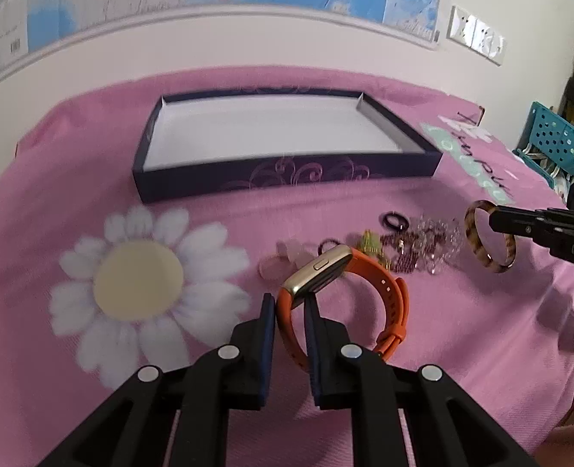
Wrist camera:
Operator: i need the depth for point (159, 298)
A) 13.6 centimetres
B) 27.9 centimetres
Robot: A)
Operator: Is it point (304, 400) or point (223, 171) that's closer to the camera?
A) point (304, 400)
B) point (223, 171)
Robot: A)
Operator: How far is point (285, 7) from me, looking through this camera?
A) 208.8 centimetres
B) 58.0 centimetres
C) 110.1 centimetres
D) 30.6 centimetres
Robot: D)
